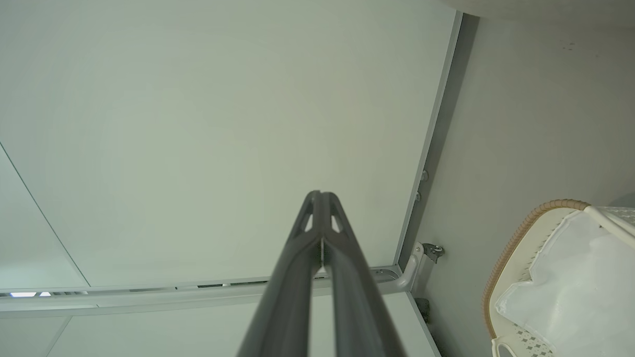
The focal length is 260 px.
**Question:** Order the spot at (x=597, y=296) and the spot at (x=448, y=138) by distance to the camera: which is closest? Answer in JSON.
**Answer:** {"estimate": "spot at (x=597, y=296)"}

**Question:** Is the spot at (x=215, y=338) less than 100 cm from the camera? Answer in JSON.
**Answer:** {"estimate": true}

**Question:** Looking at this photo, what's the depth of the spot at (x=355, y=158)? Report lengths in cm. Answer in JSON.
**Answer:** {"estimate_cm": 76.3}

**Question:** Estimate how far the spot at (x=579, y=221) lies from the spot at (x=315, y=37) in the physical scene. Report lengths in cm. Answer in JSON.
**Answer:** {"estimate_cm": 58.3}

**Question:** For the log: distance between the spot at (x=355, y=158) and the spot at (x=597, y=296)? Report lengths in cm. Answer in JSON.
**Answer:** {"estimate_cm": 55.0}

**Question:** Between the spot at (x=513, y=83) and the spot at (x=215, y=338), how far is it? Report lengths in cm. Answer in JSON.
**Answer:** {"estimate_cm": 99.5}

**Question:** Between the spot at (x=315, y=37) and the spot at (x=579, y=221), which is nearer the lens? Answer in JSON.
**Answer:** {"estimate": "spot at (x=579, y=221)"}

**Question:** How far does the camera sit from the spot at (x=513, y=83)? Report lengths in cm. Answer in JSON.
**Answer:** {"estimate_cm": 54.0}

